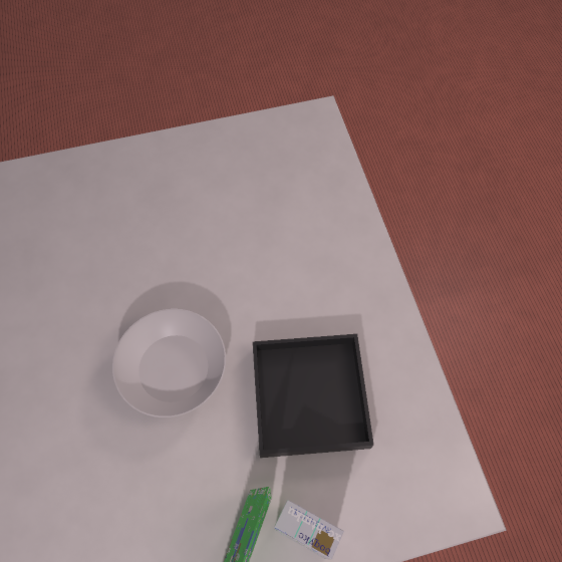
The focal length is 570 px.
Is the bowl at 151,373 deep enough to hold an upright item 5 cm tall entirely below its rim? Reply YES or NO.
NO
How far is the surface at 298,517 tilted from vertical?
90°
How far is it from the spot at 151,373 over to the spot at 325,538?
31 cm
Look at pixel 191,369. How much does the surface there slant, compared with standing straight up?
90°
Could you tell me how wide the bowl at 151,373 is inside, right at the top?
14 cm
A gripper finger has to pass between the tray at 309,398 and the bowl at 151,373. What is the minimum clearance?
4 cm
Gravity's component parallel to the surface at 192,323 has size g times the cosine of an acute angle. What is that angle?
40°
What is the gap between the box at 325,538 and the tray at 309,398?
6 cm
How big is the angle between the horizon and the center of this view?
64°
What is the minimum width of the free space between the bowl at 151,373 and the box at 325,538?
16 cm
